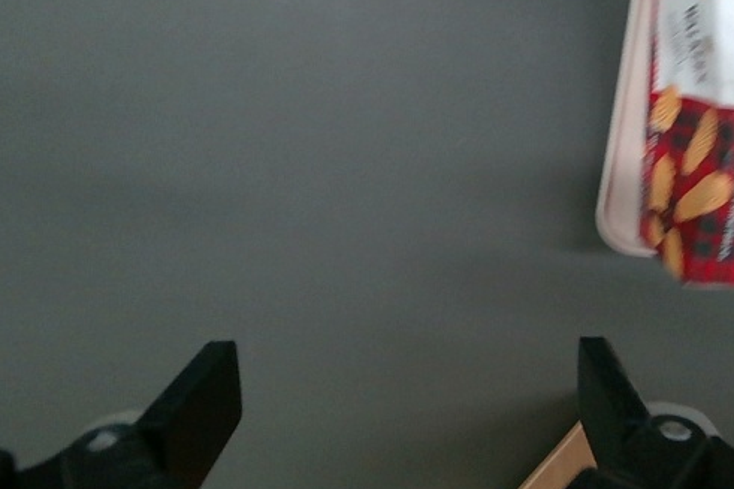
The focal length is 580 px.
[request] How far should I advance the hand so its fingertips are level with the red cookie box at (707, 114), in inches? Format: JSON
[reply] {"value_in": 8.3}
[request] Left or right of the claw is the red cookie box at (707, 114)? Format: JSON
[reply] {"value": "right"}
